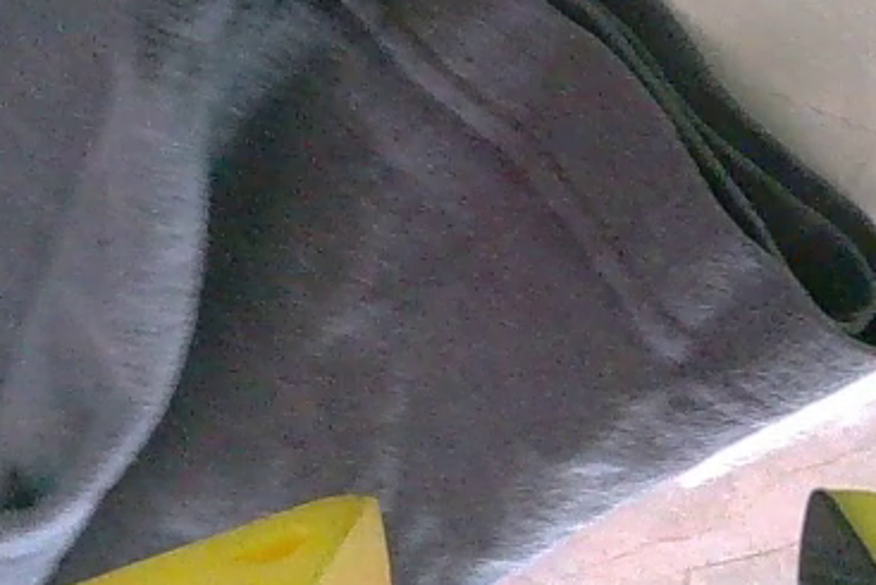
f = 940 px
In the wrist camera view, aligning the jaws with the shirt at pixel (426, 187) takes a move of 2.4 centimetres left and 1.3 centimetres up.
The remaining forward travel before the fingers are even with the shirt at pixel (426, 187) is 5.3 centimetres.
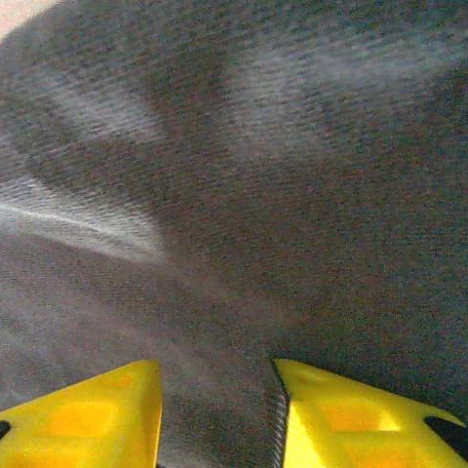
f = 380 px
In the wrist camera view, aligning the jaws with the black t-shirt at pixel (241, 175) takes a move of 0.4 centimetres right and 5.4 centimetres up.
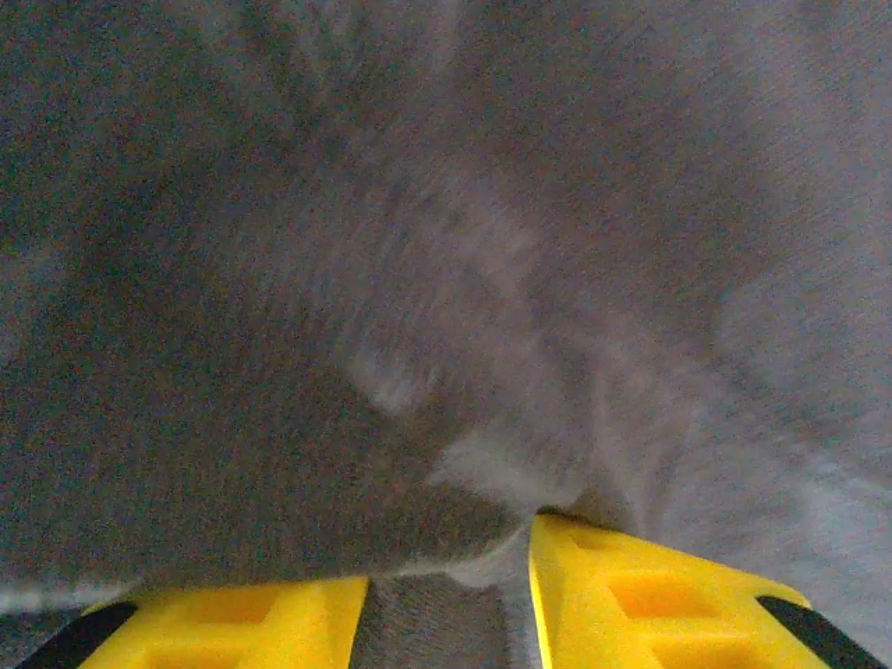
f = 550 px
In the wrist camera view, aligning the jaws with the charcoal t-shirt at pixel (418, 251) takes a move of 0.3 centimetres left and 5.0 centimetres up.
